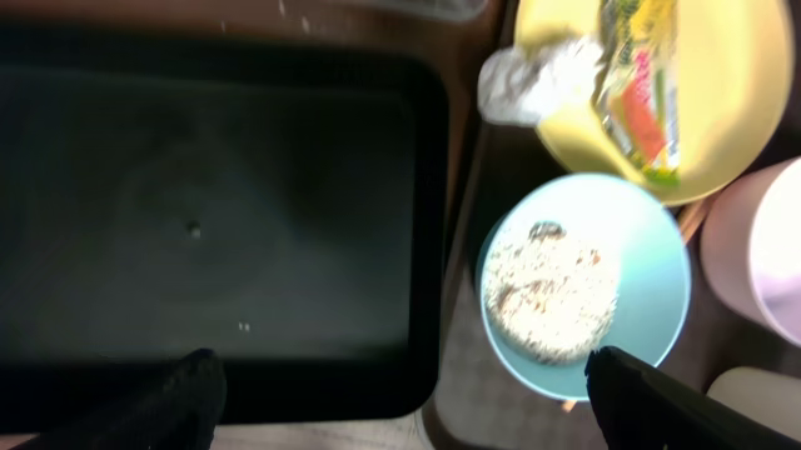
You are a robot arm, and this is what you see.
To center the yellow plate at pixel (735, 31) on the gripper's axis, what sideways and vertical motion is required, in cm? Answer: right: 21.7 centimetres, then up: 7.0 centimetres
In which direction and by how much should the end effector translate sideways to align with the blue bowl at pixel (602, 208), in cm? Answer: right: 12.0 centimetres
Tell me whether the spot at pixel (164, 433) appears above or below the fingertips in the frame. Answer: below
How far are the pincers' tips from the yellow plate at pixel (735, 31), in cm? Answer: 31.8 centimetres
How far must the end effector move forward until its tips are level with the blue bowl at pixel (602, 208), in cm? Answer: 15.2 centimetres
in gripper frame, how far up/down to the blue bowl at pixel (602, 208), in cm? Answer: down: 2.5 centimetres
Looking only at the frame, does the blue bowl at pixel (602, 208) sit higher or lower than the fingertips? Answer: higher
